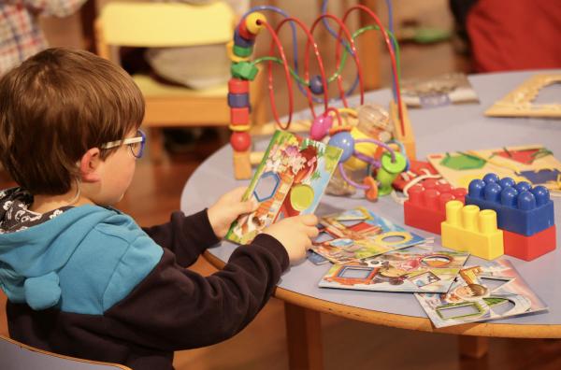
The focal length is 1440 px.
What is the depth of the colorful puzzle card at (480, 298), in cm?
177.1
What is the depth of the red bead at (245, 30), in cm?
220.6
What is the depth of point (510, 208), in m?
1.88
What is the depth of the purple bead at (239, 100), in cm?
226.7
